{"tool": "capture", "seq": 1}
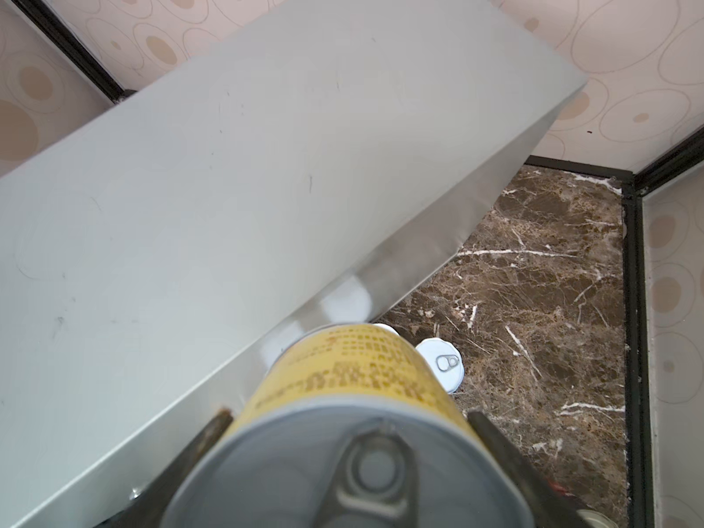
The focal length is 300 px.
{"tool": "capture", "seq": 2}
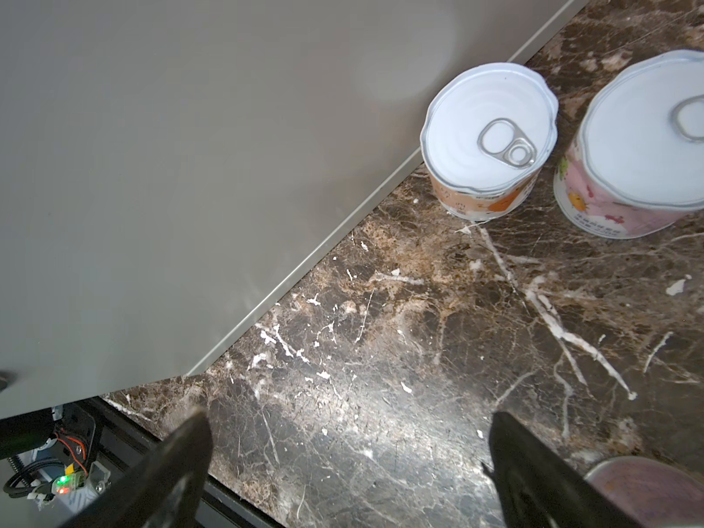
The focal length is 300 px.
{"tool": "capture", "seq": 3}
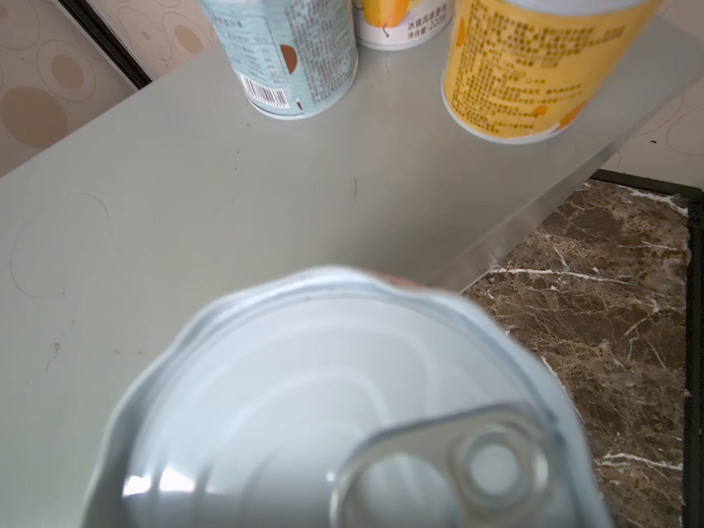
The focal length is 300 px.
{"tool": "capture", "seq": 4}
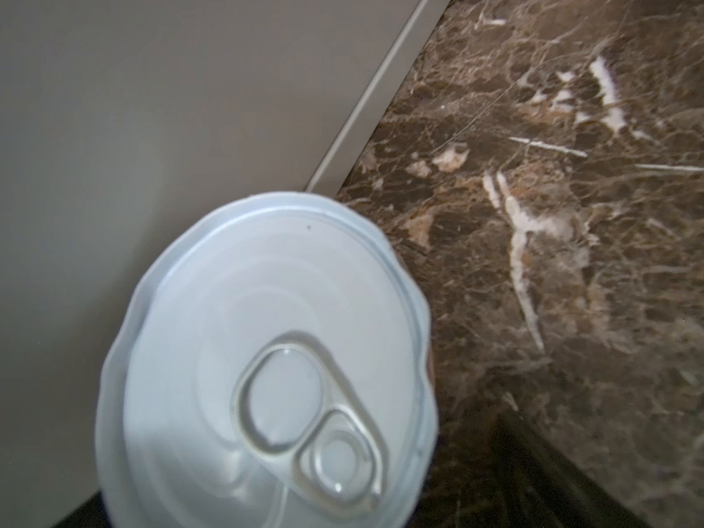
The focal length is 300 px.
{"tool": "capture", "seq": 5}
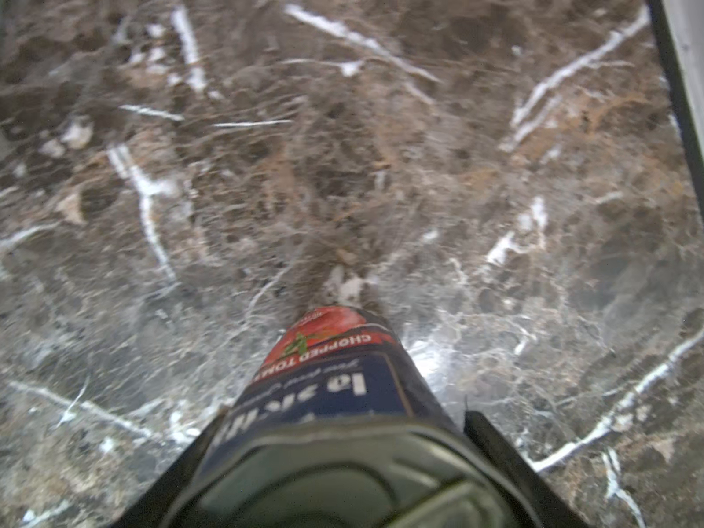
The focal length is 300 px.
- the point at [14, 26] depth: 5.6 inches.
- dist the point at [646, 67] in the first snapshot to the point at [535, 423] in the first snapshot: 19.8 inches.
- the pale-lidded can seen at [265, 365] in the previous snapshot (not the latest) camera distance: 2.4 inches.
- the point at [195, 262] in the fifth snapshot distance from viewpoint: 6.3 inches.
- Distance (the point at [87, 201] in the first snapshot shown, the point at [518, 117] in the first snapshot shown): 11.6 inches.
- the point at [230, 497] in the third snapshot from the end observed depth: 3.9 inches.
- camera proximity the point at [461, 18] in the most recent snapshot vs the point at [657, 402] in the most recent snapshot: The point at [461, 18] in the most recent snapshot.
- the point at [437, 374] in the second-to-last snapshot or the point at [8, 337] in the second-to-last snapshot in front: The point at [8, 337] in the second-to-last snapshot.
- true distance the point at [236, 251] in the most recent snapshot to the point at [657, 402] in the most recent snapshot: 10.6 inches.
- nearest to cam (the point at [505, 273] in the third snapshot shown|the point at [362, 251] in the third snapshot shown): The point at [362, 251] in the third snapshot shown.
